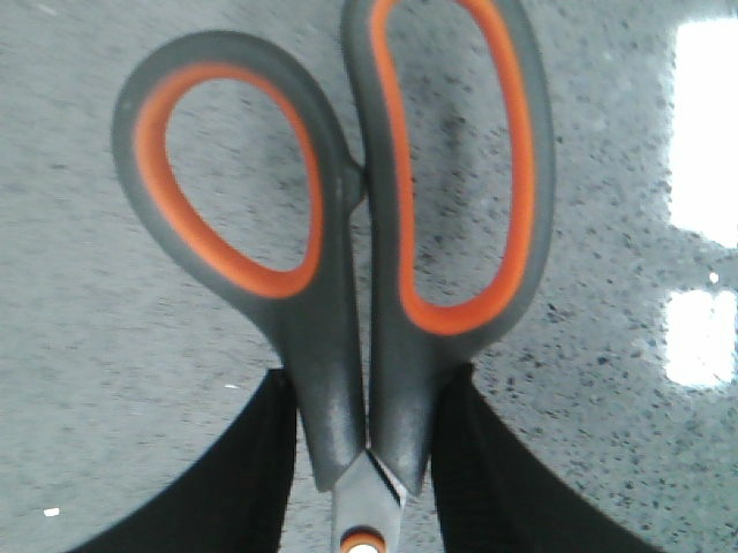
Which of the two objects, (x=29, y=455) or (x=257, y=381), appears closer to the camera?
(x=257, y=381)

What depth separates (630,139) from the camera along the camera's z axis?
0.624 ft

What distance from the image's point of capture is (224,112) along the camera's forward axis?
0.760 ft

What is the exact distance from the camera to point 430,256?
219 millimetres

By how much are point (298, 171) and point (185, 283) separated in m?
0.076

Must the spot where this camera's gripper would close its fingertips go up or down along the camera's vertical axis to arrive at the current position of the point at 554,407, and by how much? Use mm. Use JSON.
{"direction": "down", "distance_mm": 25}

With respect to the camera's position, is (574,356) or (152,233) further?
(574,356)

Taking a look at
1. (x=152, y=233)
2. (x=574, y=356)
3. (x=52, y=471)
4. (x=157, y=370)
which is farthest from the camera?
(x=52, y=471)

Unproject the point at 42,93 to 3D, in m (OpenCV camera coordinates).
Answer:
(-0.145, -0.071, 0.255)

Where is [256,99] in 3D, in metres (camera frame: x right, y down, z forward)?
(-0.045, -0.061, 0.226)

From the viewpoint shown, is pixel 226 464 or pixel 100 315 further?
pixel 100 315

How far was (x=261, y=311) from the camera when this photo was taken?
109mm

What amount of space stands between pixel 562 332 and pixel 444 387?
0.119 metres

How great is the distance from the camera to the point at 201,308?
0.254 meters

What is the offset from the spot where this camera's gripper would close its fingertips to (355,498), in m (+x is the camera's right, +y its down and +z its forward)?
(-0.002, 0.017, 0.000)

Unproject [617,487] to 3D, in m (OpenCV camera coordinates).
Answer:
(0.093, 0.088, 0.215)

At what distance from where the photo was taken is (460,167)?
0.683 ft

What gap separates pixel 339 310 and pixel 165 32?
0.578 feet

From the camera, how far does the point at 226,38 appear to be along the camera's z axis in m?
0.100

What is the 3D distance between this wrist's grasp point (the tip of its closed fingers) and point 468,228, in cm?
11.1

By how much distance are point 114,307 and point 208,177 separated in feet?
0.269

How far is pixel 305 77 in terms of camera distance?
0.102 m

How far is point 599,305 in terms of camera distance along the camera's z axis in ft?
0.666

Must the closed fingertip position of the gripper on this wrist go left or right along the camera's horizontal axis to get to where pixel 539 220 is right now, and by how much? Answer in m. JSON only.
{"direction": "right", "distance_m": 0.041}

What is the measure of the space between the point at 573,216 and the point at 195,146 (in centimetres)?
15.3

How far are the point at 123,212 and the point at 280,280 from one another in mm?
176

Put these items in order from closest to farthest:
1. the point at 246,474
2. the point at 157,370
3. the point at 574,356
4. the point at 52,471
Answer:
the point at 246,474 < the point at 574,356 < the point at 157,370 < the point at 52,471
